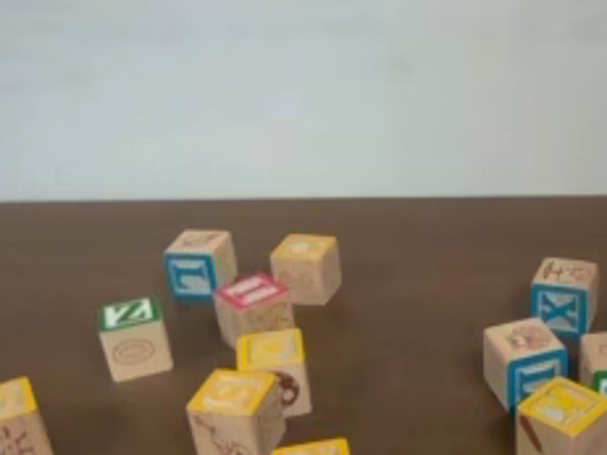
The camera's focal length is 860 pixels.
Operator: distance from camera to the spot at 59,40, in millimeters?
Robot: About 657 millimeters.
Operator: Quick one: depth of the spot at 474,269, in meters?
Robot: About 0.530 meters.
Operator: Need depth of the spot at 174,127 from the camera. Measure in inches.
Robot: About 26.2 inches.
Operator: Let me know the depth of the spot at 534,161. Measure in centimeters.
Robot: About 60.7 centimeters.
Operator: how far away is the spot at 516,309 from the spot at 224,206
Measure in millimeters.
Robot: About 266 millimeters.
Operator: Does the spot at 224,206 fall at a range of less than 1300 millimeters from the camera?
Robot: Yes.
